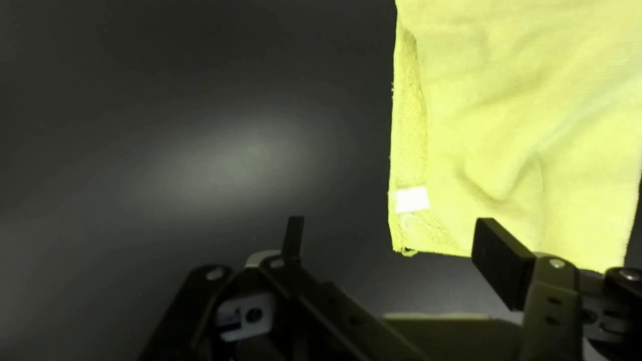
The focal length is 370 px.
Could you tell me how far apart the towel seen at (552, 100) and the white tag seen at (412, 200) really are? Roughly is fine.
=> 12 cm
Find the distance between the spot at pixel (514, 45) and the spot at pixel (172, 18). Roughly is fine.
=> 31 cm
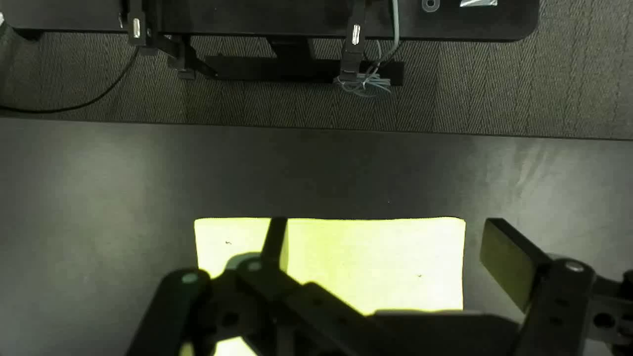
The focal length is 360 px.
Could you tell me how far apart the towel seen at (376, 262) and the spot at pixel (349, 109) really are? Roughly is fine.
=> 78 cm
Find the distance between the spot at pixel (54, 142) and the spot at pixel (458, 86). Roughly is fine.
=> 109 cm
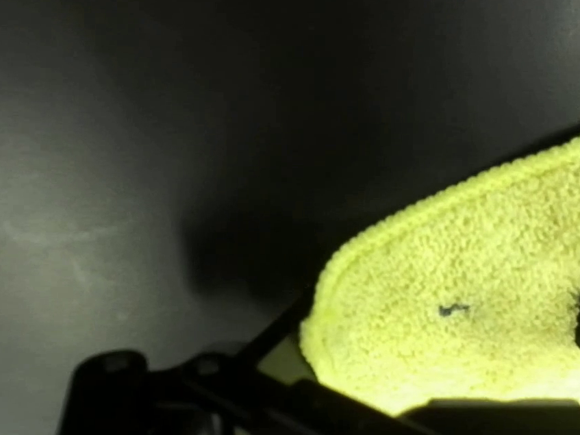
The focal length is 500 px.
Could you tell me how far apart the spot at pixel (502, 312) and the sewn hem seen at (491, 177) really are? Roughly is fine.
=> 4 cm
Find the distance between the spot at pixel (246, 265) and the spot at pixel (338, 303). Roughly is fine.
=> 3 cm
